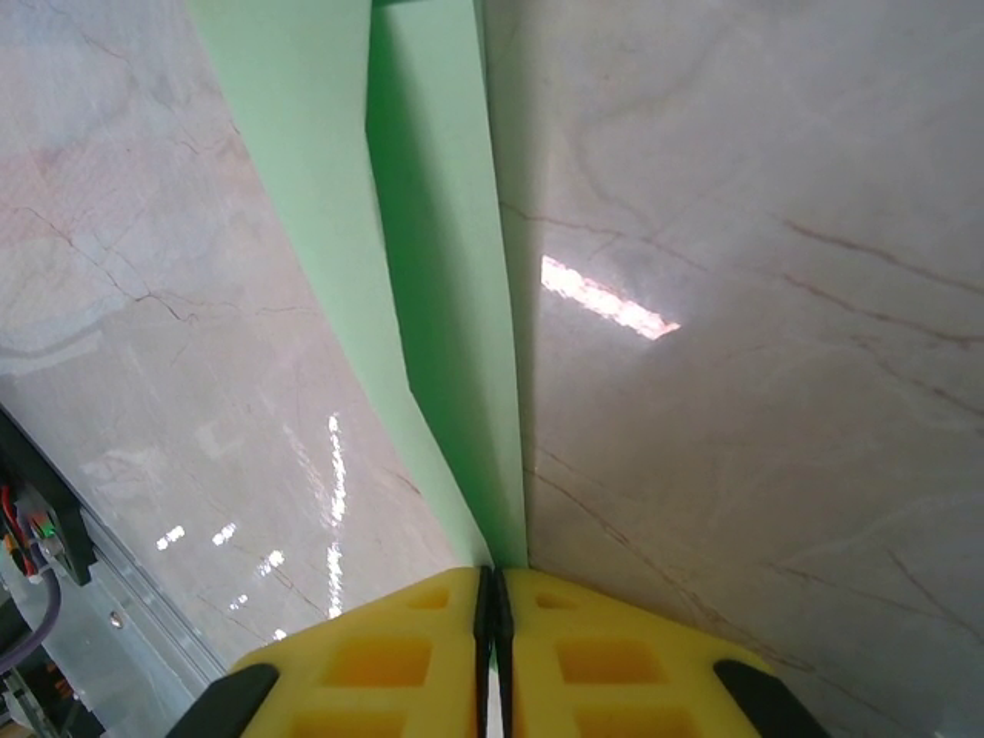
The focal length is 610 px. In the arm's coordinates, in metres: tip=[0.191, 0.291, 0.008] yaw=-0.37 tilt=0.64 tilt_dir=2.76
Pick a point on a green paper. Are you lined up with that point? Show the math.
Green paper: pixel (425, 337)
Where the gripper would land if it went straight down: (504, 588)
Error right in the image ≈ -0.011 m
Error up in the image ≈ 0.041 m
Image right, in the arm's axes = (cos(yaw), sin(yaw)) = (cos(-0.37), sin(-0.37)) = (0.932, -0.362)
Image up, in the arm's axes = (-sin(yaw), cos(yaw)) = (0.362, 0.932)
Move = error right × image right + error up × image up = -0.011 × (0.932, -0.362) + 0.041 × (0.362, 0.932) = (0.005, 0.042) m
Goal = tip + move = (0.191, 0.291) + (0.005, 0.042) = (0.196, 0.333) m
Length of the move = √(0.005² + 0.042²) = 0.042 m
Lined up (within 0.02 m)? 0.042 ≥ 0.02, so no
